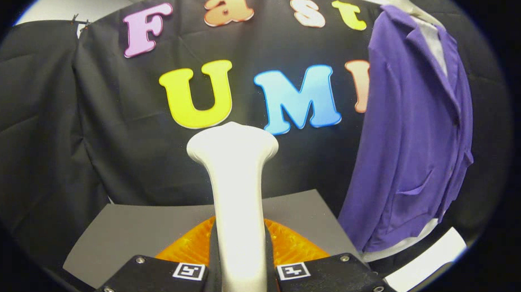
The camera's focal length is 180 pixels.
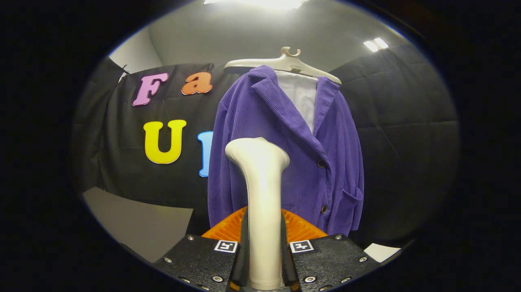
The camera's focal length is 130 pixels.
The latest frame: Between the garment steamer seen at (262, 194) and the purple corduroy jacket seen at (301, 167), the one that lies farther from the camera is the purple corduroy jacket.
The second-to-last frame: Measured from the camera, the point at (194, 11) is 22.7 in away.
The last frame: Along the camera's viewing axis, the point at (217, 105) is 31.2 in out.
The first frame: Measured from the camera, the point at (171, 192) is 29.5 in away.
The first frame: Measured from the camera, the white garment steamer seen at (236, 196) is 4.8 in away.
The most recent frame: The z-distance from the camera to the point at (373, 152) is 21.6 in.
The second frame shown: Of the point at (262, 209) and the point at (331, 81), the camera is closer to the point at (262, 209).
